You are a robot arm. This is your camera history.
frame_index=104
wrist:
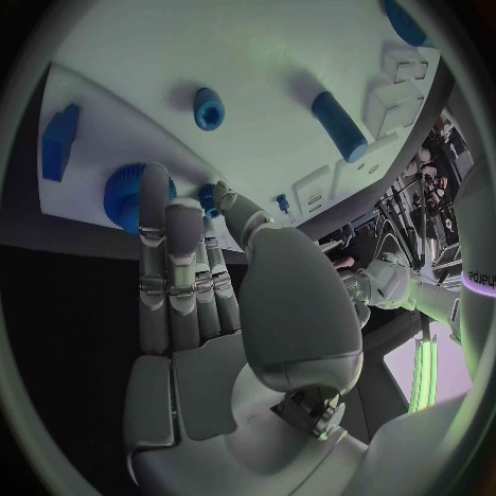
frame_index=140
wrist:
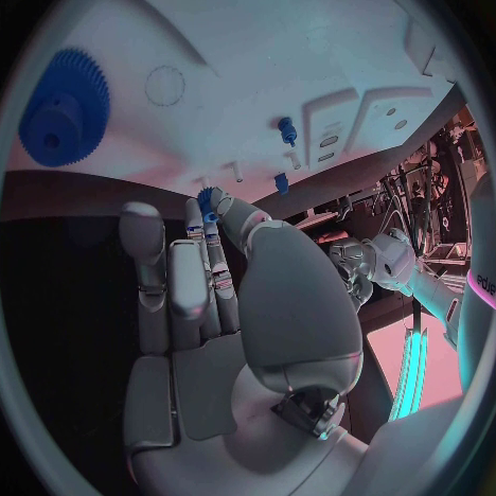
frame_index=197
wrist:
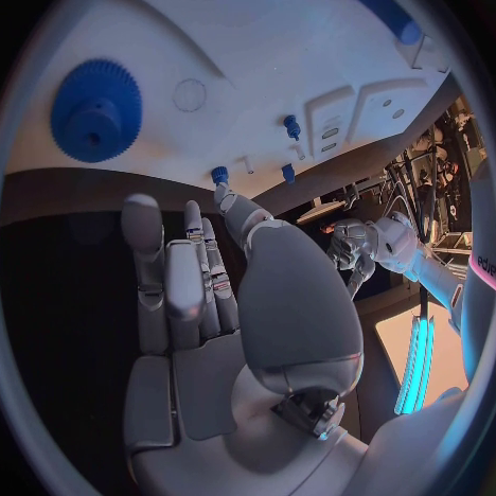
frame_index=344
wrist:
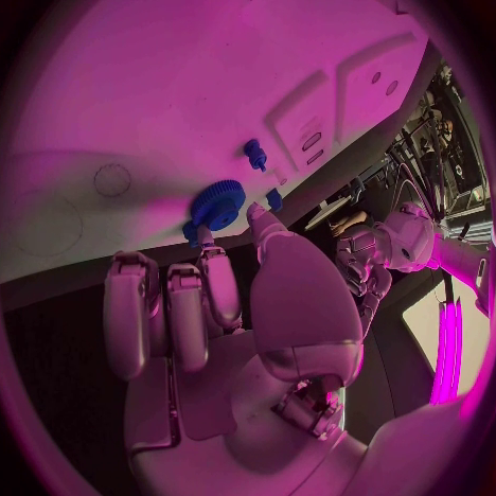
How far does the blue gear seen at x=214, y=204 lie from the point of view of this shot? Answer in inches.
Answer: 5.0 in
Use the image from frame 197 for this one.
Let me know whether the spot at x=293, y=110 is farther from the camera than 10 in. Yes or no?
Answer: no
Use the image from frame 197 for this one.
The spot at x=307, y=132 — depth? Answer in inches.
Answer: 5.9 in
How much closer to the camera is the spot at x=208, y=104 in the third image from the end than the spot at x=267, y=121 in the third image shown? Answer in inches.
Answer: 1.8 in
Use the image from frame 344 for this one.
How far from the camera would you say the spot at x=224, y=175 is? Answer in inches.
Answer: 4.7 in
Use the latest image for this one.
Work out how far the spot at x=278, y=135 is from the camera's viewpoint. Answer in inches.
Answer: 3.8 in
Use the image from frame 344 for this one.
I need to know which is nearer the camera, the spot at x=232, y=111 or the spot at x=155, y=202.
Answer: the spot at x=232, y=111
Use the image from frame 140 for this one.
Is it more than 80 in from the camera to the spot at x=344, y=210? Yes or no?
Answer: no
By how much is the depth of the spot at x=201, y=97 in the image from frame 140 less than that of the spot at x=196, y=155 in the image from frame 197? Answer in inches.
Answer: 2.5 in
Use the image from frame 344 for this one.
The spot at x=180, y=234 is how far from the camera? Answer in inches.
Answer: 6.6 in
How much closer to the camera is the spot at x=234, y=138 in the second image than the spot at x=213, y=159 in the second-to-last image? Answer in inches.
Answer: 1.4 in
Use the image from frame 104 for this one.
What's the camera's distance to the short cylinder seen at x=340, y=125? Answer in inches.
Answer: 2.3 in
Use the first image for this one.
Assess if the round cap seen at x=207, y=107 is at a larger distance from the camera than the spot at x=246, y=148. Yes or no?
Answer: no
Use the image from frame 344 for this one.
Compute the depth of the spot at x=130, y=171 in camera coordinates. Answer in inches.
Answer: 2.4 in
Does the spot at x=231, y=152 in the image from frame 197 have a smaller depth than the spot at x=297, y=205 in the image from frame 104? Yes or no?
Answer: yes
